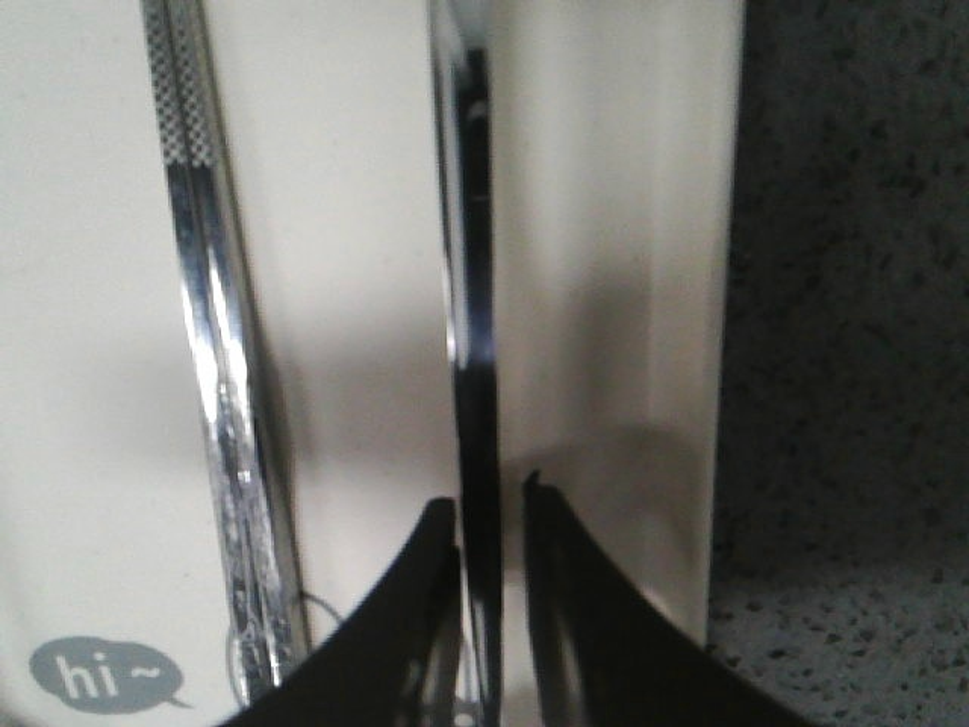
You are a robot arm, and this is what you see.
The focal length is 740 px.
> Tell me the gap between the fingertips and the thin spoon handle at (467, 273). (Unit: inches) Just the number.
1.7
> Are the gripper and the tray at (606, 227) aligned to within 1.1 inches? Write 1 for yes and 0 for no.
0
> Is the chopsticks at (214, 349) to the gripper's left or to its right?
left
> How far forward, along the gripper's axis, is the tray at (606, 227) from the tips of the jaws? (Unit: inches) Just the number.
0.5
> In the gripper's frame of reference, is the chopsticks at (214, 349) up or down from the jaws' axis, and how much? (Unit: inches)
up: 1.0
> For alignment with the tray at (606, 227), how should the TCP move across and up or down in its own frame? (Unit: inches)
right: 0.6, up: 1.9
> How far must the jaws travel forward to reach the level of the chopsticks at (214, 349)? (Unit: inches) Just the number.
0.8
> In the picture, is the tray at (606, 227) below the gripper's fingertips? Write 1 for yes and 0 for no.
0
